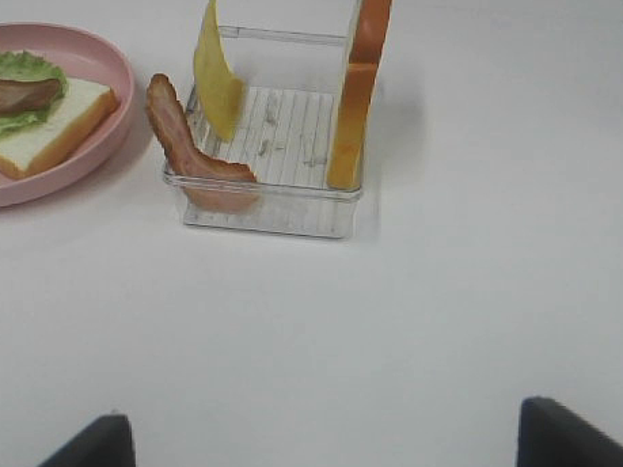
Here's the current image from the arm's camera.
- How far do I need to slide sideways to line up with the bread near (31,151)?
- left: 19.3 cm
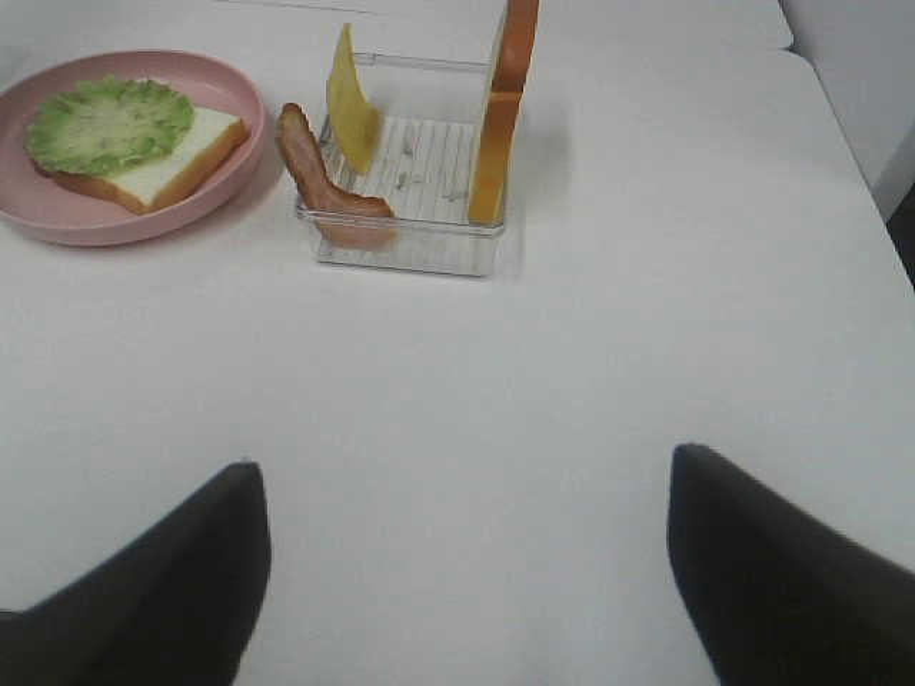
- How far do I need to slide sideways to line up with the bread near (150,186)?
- left: 19.6 cm
